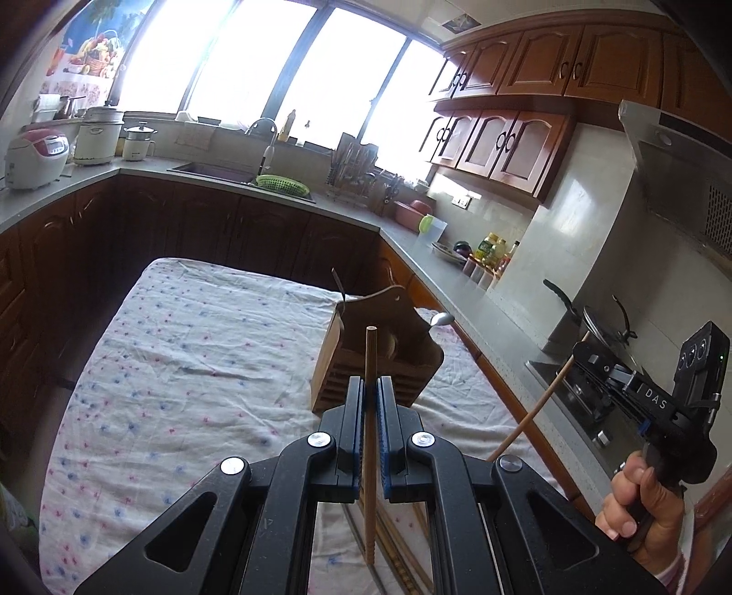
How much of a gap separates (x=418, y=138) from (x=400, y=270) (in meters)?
1.217

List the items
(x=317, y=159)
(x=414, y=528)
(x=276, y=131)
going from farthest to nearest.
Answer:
(x=317, y=159)
(x=276, y=131)
(x=414, y=528)

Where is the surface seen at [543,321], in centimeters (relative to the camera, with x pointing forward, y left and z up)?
(83.7, -59.4, -3.5)

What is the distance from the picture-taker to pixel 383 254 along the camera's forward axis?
4.222 feet

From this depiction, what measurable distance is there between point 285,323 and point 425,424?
0.305 metres

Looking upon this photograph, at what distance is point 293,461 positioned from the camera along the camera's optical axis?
0.209 ft

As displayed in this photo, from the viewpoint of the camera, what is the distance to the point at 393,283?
116.0 centimetres

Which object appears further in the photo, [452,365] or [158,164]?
[158,164]

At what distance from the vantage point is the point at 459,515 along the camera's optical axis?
0.046 meters

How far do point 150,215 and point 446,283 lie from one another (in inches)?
52.79

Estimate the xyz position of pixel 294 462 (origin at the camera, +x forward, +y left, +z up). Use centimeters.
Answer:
(6.3, 2.0, -3.9)

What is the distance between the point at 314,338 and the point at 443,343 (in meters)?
0.336

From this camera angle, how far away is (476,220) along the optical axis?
151.3 centimetres

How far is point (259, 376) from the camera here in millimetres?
377

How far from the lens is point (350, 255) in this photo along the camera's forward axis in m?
1.415

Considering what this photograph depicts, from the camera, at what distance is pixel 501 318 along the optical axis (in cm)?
90.6

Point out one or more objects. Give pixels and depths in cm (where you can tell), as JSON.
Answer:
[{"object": "wooden utensil holder", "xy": [380, 353]}, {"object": "cloth-covered bench", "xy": [183, 357], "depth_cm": 33.3}]

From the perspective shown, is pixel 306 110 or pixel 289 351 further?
pixel 306 110
